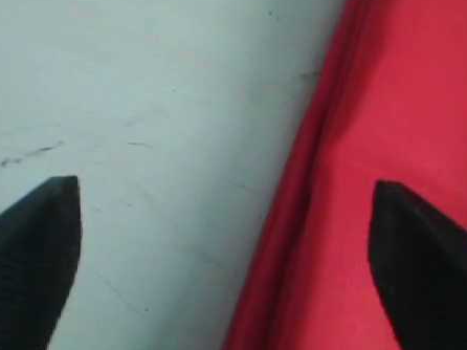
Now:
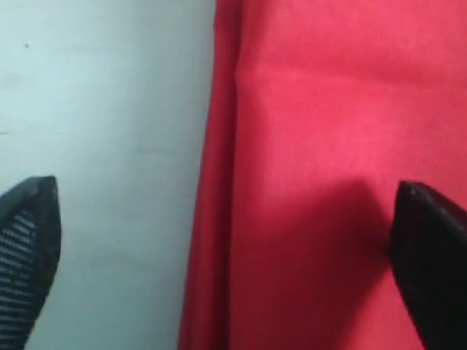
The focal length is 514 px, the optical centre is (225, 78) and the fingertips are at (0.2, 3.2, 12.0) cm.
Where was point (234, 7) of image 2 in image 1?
[322, 107]
